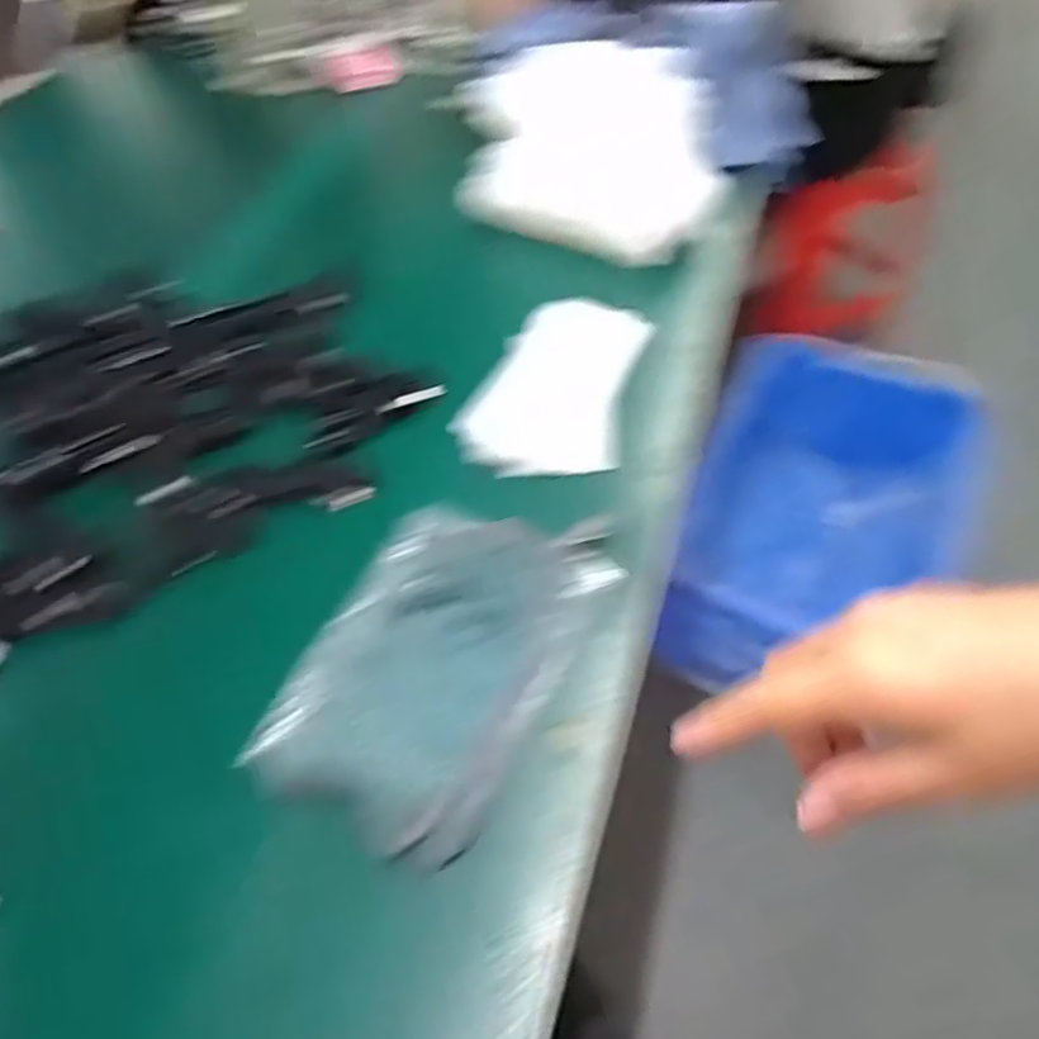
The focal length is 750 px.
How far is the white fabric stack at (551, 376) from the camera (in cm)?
61.1
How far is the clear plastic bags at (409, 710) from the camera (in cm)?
46.5
